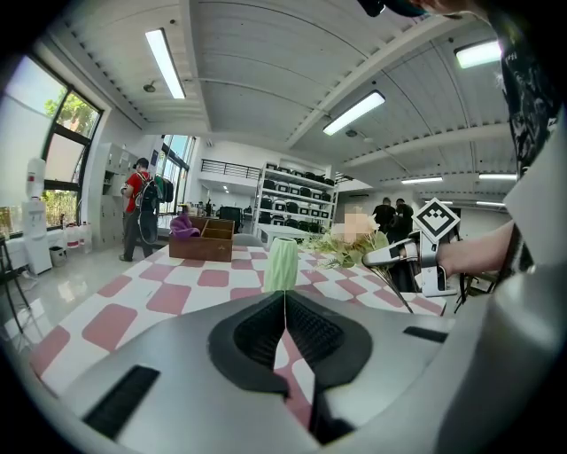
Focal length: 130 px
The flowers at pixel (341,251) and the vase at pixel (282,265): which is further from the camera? flowers
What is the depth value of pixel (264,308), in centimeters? 8.0
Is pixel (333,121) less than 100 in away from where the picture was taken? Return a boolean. True
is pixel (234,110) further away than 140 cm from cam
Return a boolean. True
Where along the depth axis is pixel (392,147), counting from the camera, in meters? 2.240
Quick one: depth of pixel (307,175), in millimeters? 3083
